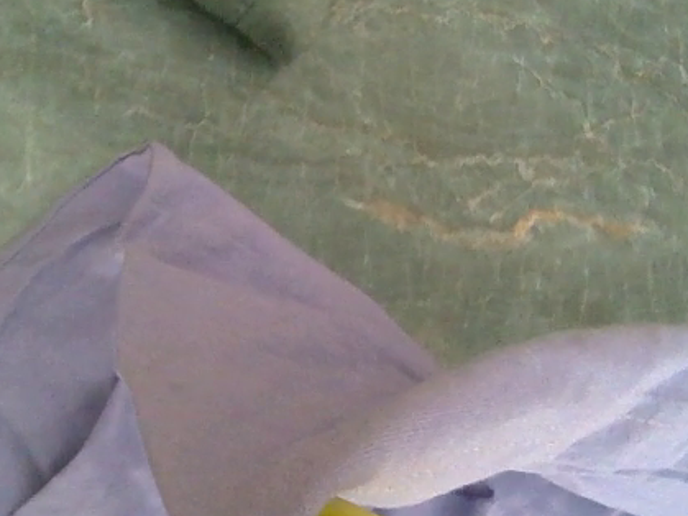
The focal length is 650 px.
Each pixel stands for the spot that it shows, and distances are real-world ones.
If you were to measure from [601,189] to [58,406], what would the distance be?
0.287 metres

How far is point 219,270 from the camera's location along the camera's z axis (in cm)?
23.4

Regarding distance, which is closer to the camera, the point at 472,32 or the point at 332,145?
the point at 332,145

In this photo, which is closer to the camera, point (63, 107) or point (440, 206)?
point (63, 107)

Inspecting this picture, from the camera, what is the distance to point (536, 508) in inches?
12.35

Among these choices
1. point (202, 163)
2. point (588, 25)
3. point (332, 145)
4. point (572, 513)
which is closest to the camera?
point (202, 163)

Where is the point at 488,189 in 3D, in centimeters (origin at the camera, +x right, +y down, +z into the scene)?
(6.9, -3.3, 32.4)

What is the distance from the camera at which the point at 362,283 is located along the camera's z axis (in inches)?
11.40

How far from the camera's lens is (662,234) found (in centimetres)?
37.5

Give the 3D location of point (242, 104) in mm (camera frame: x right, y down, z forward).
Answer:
(-43, -64, 269)

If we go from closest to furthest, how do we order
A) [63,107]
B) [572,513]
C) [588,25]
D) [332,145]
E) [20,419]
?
[20,419] < [63,107] < [332,145] < [572,513] < [588,25]

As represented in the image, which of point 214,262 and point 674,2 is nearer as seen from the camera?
point 214,262

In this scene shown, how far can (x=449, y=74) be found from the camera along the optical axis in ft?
1.040

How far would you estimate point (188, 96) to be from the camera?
25.9 cm

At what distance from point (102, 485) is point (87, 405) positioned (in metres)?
0.029

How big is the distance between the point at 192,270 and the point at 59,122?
0.077 meters

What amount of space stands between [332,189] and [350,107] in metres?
0.038

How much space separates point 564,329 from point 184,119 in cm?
21.5

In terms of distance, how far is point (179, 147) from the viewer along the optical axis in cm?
25.6

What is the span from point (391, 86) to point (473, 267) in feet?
0.305

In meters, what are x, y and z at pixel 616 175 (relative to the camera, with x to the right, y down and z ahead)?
(0.143, -0.044, 0.362)

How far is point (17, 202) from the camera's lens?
227 mm

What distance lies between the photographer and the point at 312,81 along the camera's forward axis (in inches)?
11.21
